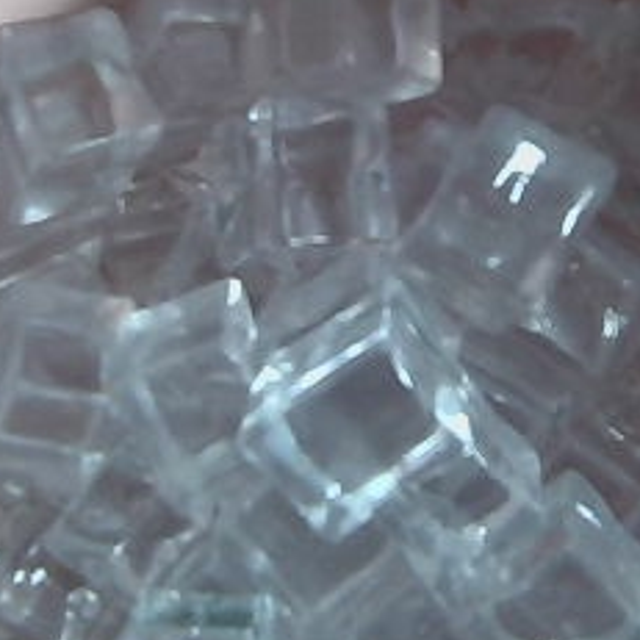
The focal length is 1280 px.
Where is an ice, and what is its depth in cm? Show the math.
Pixel: (344, 6)
Opposite edges: (251, 15), (440, 9)
Apparent size = √((440 - 251)² + (15 - 9)²) = 189 px
Physical size ≈ 2.7 cm
Depth = focal length · physical size / apparent size = 1280 · 2.7 / 189 = 18.3 cm
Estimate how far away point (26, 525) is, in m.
0.203
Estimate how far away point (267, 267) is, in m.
0.190
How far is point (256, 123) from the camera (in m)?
0.187
